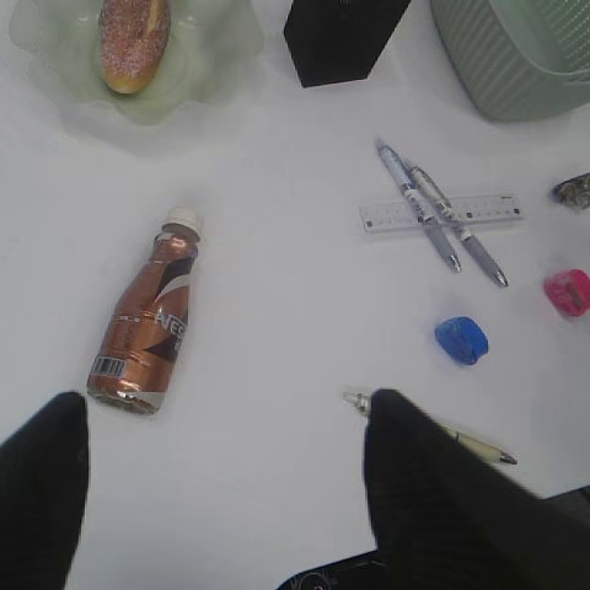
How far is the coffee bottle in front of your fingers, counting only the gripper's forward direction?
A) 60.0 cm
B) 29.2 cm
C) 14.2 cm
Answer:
B)
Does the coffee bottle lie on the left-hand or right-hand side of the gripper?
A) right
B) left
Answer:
B)
